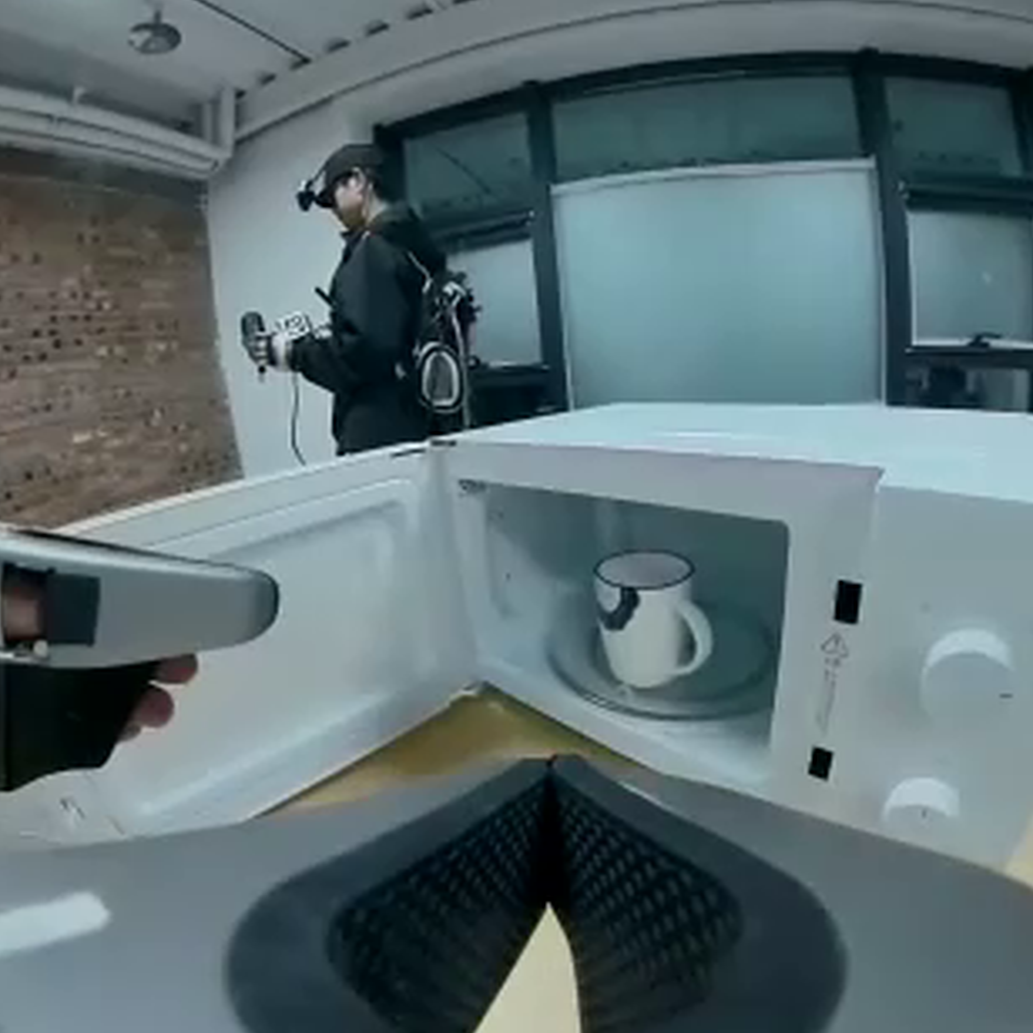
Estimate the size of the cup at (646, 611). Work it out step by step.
Real size ≈ 10.6 cm
Endpoints: (629, 554), (669, 682)
Apparent size = √((669 − 629)² + (682 − 554)²) = 134 px
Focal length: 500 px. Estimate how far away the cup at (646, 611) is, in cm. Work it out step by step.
Depth = focal length × real size ÷ apparent size = 500 × 10.6 ÷ 134 = 39.6 cm
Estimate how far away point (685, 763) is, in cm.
32.5
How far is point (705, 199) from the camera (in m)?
2.17
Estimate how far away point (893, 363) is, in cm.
209.8
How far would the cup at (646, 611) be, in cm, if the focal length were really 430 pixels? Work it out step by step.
Depth = focal length × real size ÷ apparent size = 430 × 10.6 ÷ 134 = 34.0 cm
